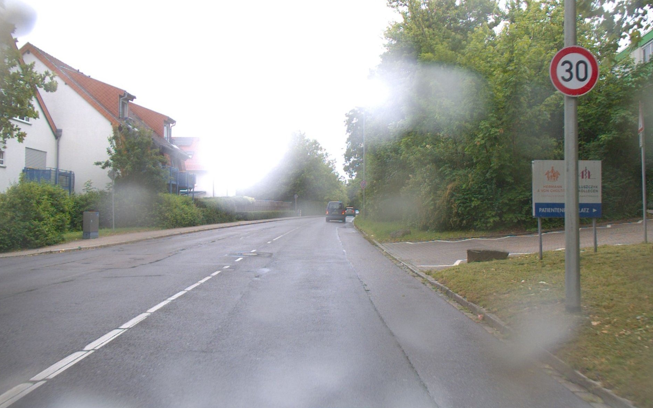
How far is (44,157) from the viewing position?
35438mm

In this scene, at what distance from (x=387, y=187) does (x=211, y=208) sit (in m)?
17.3

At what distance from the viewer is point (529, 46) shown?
6793 millimetres

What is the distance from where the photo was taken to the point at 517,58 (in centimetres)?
687

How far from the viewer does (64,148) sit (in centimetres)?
3686

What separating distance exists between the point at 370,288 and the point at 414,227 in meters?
16.8

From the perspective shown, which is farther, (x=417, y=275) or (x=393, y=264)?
(x=393, y=264)

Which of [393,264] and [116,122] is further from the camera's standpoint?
[116,122]

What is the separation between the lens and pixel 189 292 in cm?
957

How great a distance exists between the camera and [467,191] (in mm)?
21316

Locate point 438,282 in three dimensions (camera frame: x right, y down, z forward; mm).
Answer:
(2226, 1478, 11142)

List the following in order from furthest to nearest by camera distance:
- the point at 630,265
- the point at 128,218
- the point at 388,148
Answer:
the point at 388,148
the point at 128,218
the point at 630,265

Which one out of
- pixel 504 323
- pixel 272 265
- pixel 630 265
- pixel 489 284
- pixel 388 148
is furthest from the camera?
pixel 388 148

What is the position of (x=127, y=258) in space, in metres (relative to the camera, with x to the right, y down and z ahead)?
(-5.77, 1.51, 16.28)

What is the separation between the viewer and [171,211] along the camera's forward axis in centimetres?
3531

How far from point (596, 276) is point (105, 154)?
3349cm

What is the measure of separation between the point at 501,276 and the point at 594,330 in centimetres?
413

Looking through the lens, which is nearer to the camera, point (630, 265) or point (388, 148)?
point (630, 265)

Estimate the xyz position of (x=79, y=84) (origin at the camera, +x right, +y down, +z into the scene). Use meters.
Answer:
(-16.94, -7.83, 38.49)

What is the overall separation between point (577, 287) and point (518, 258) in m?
4.36

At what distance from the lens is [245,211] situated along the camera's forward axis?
5511cm

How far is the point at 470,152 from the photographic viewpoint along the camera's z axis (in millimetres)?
23132

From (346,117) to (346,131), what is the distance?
2416mm
